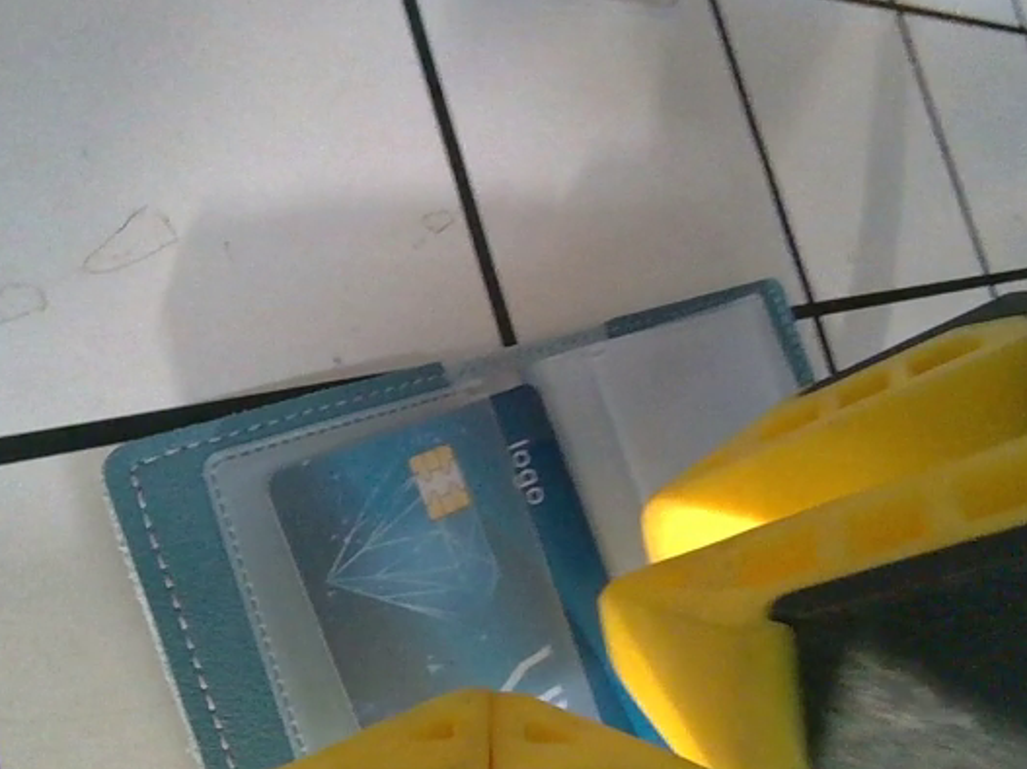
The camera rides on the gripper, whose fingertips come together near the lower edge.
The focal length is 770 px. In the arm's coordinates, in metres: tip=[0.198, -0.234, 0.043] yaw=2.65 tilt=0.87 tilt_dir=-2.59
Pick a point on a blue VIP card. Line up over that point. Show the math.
Blue VIP card: pixel (416, 546)
Going straight down, the gripper lands at: (386, 717)
Gap right in the picture: about 0.003 m
Gap up in the picture: about 0.026 m
Picture right, in the arm's axes = (cos(yaw), sin(yaw)) = (cos(2.65), sin(2.65)) = (-0.882, 0.472)
Picture up, in the arm's axes = (-sin(yaw), cos(yaw)) = (-0.472, -0.882)
Move = gap right * picture right + gap up * picture up = 0.003 * (-0.882, 0.472) + 0.026 * (-0.472, -0.882) = (-0.015, -0.022) m
New position = tip + move = (0.198, -0.234) + (-0.015, -0.022) = (0.183, -0.256) m
Distance to move = sqrt((-0.015)^2 + (-0.022)^2) = 0.027 m
Already lined up (within 0.02 m)? 0.027 >= 0.02, so no
